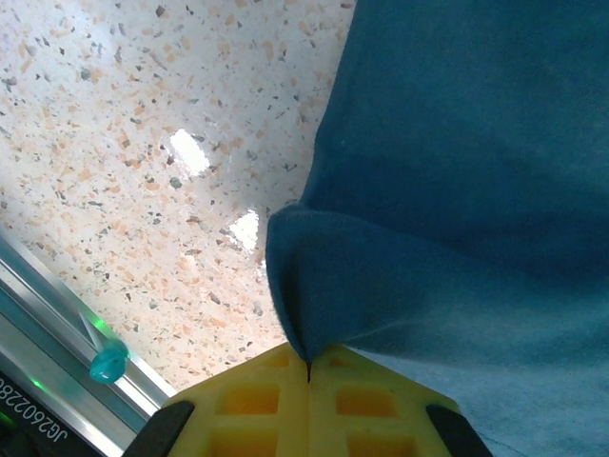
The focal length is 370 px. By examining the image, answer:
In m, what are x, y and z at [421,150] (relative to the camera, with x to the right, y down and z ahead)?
(0.032, -0.021, 0.102)

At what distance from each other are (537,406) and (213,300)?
121mm

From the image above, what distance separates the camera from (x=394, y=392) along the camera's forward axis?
0.221 ft

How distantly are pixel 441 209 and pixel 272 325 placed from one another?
6.8 centimetres

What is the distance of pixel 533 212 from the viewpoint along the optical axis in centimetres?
10.6

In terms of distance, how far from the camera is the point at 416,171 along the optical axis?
0.10 meters

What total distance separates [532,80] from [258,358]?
96 mm

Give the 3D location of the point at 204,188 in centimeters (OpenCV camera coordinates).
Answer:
(-3.1, -1.2, 11.4)

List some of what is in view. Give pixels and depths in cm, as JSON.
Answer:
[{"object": "t-shirt", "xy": [476, 190], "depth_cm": 10.5}]

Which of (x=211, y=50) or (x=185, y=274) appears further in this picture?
(x=185, y=274)

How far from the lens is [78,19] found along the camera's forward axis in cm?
10.0

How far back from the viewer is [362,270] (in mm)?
105

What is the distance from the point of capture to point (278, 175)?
11.1 centimetres

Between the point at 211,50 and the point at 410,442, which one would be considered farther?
the point at 211,50

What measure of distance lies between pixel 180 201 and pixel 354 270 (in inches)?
2.28

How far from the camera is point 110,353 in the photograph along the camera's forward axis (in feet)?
0.51

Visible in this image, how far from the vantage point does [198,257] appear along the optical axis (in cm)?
12.2
